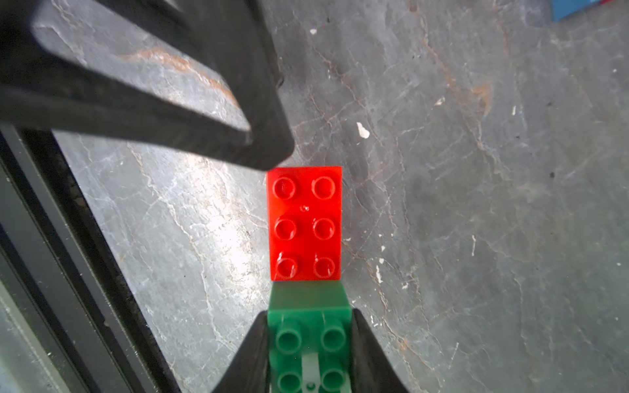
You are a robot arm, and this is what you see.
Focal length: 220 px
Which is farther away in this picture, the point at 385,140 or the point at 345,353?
The point at 385,140
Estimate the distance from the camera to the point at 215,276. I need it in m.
Around 0.158m
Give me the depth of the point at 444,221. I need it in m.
Around 0.160m
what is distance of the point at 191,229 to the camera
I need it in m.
Around 0.152m
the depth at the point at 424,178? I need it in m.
Around 0.154m
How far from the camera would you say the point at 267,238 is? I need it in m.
Around 0.155m
